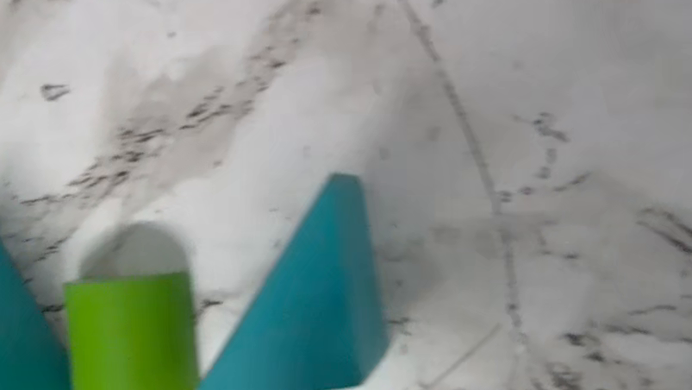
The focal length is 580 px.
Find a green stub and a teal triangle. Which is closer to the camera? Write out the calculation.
Green stub: at (130, 315), depth ≈ 14.6 cm
Teal triangle: at (308, 340), depth ≈ 12.5 cm
Depths: 12.5 < 14.6
Closer to the camera: teal triangle
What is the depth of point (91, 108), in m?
0.165
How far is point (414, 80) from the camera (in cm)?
14.0
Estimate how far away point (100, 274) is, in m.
0.165
